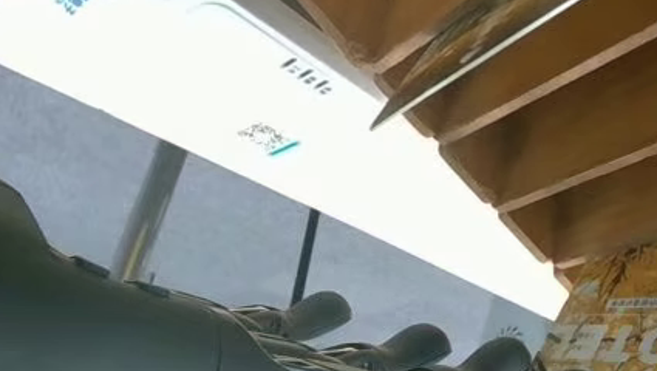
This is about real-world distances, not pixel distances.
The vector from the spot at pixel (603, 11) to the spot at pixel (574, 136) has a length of 34mm.
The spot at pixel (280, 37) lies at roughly 246mm from the camera.
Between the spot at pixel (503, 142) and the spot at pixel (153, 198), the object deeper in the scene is the spot at pixel (153, 198).
